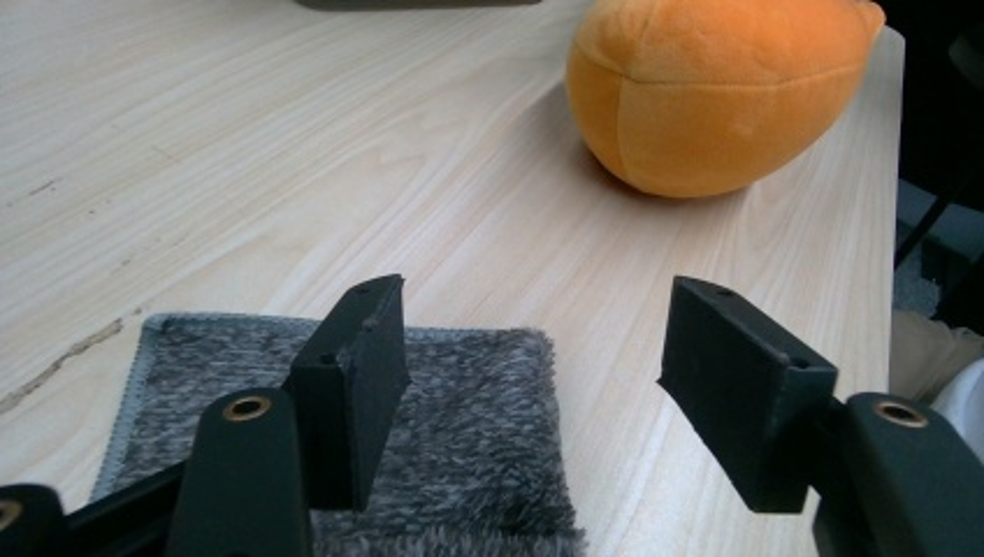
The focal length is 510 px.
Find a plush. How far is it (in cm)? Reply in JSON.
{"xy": [708, 93], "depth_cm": 19.7}
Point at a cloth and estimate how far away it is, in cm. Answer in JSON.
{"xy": [465, 442], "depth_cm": 14.4}
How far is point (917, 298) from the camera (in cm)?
121.1
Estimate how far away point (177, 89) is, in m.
0.26
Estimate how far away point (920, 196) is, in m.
1.28
